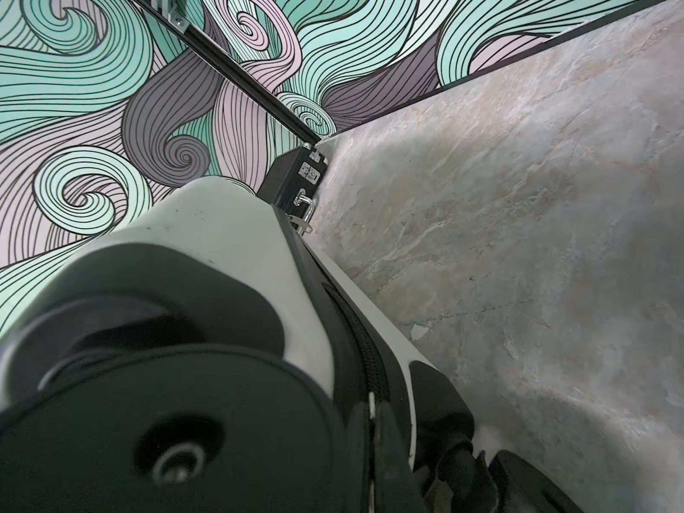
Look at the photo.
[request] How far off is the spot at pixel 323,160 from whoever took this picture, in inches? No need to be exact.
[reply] 24
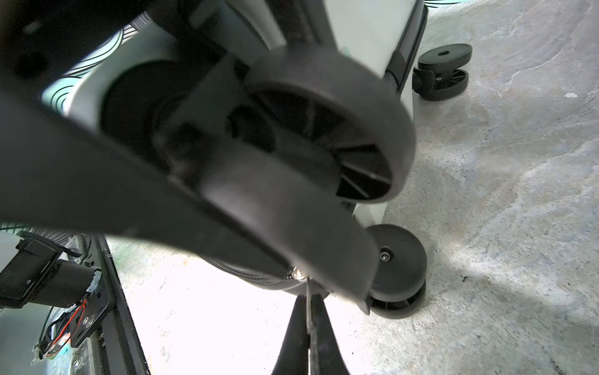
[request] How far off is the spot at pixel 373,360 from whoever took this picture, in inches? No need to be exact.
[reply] 6
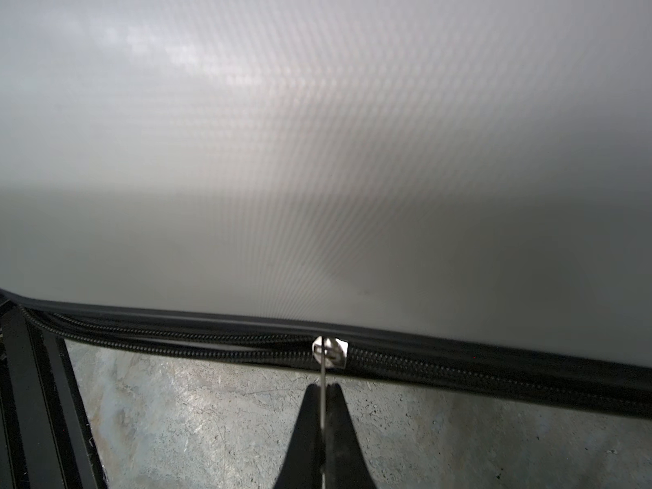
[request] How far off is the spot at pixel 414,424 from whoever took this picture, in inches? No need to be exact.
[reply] 7
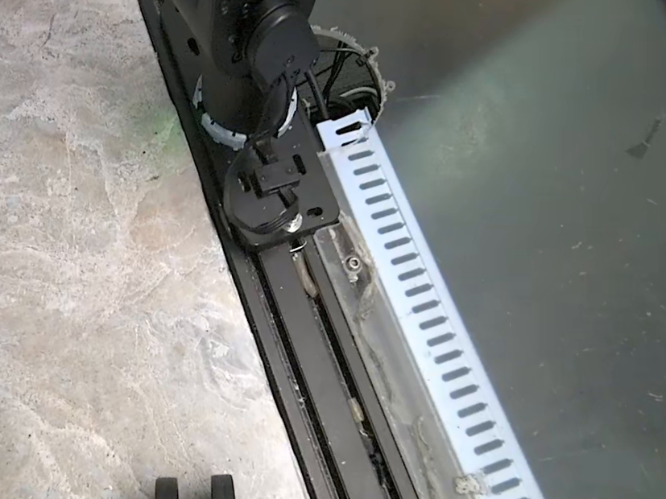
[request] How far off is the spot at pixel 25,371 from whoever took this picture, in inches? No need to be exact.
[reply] 12
